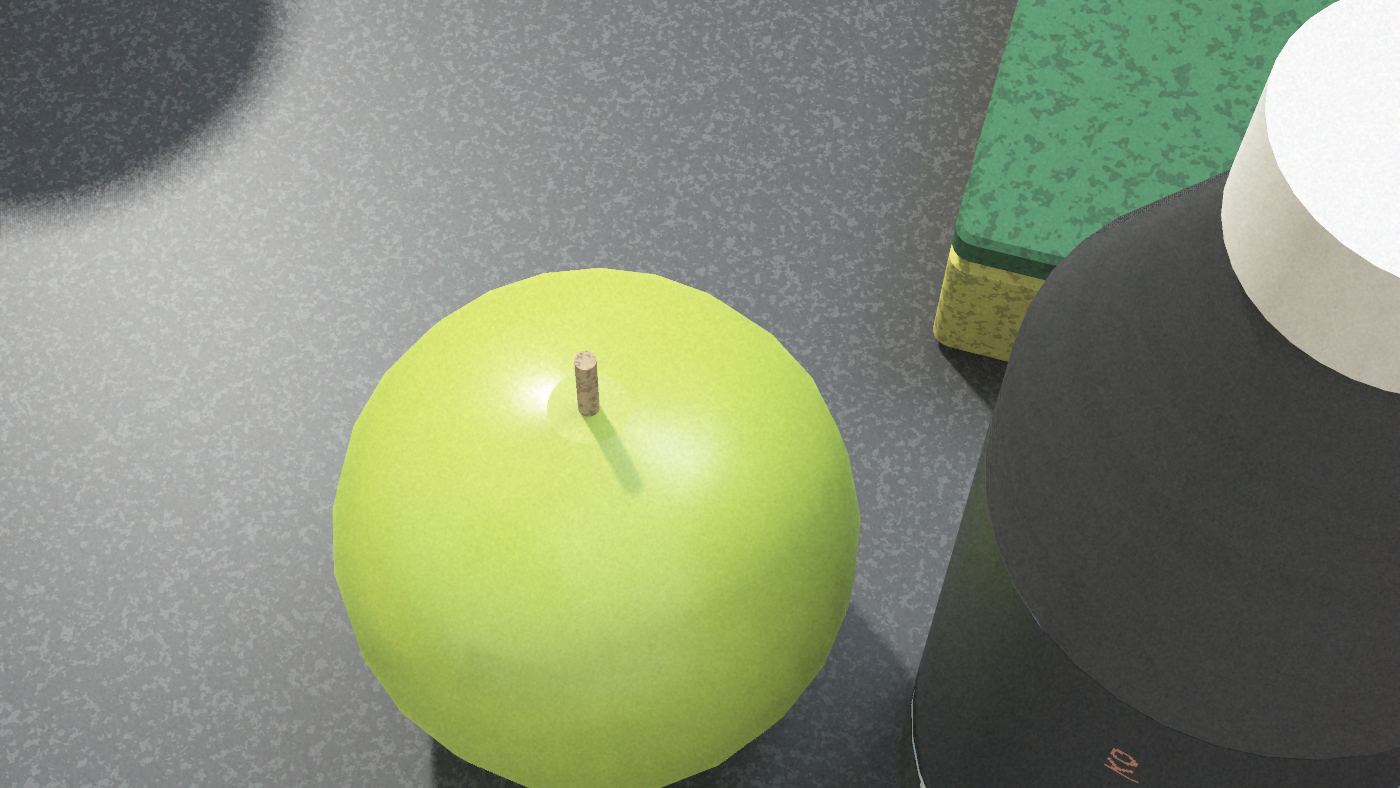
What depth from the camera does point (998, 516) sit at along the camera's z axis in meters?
0.182

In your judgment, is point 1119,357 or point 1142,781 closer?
point 1119,357

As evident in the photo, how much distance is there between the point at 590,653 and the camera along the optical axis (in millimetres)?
211

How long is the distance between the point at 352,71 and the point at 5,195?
6.0 centimetres

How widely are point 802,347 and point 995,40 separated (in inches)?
2.85

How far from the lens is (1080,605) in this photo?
17.0 centimetres

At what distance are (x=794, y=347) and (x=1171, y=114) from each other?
0.066 metres

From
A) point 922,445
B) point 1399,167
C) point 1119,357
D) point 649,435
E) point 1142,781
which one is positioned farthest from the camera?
point 922,445

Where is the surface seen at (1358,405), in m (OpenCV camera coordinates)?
(0.051, 0.001, 0.147)

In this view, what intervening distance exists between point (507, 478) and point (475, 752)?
3.7 centimetres

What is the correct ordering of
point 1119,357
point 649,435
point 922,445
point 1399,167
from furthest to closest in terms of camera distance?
point 922,445 → point 649,435 → point 1119,357 → point 1399,167

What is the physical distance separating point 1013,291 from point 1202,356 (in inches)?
4.78

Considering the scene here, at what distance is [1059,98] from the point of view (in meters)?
0.281

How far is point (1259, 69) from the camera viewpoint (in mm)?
284

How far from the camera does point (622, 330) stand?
0.731 ft

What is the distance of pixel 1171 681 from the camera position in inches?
6.59

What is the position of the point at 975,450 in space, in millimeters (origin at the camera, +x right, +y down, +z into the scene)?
(42, 9, 284)

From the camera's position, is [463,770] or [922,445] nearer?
[463,770]

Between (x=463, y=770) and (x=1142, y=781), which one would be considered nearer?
(x=1142, y=781)

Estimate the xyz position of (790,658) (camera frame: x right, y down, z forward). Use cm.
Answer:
(1.1, 3.1, 22.4)

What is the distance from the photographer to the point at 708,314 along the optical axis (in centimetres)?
23.0

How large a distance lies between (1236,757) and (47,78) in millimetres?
233

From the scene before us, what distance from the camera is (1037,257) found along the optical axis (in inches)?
10.51
